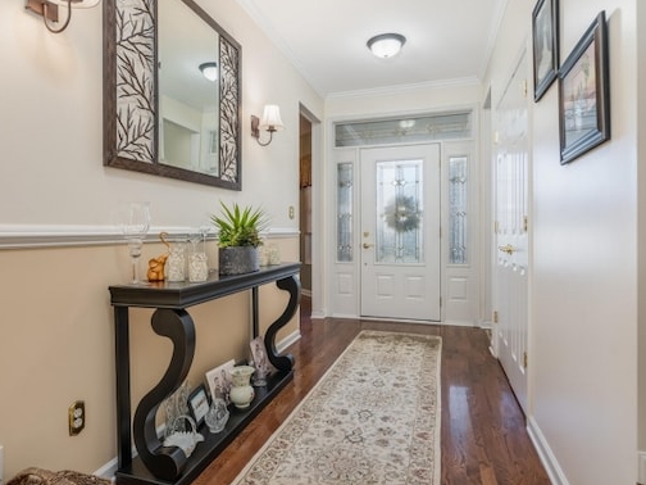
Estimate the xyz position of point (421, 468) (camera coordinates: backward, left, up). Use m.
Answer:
(-1.88, -0.43, -1.01)

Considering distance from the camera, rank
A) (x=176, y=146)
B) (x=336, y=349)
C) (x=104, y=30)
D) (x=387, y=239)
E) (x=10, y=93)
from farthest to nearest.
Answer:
(x=387, y=239) → (x=336, y=349) → (x=176, y=146) → (x=104, y=30) → (x=10, y=93)

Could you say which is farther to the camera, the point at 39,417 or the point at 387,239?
the point at 387,239

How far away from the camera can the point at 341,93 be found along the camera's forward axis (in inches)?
192

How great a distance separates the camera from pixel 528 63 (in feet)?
7.90

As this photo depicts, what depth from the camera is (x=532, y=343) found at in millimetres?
2272

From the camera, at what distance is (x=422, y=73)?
14.3ft

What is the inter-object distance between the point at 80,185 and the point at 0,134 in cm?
33

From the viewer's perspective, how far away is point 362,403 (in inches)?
100

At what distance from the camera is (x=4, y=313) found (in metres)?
1.25

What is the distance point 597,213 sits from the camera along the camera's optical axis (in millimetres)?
1385

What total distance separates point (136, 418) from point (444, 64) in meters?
4.00

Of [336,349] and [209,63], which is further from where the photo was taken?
[336,349]

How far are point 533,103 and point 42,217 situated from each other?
7.74 feet

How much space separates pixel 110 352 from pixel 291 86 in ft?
9.74

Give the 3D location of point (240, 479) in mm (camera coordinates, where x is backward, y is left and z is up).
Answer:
(-1750, 358, -1015)

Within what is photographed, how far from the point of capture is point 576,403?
1600 mm

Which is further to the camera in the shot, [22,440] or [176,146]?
[176,146]

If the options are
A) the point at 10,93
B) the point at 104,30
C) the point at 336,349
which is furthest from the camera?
the point at 336,349

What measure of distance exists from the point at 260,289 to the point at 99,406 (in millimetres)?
1637

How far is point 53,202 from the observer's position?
4.67ft

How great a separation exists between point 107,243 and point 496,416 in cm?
228

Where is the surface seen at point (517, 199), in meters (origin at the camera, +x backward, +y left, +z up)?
(-2.71, -1.21, 0.27)
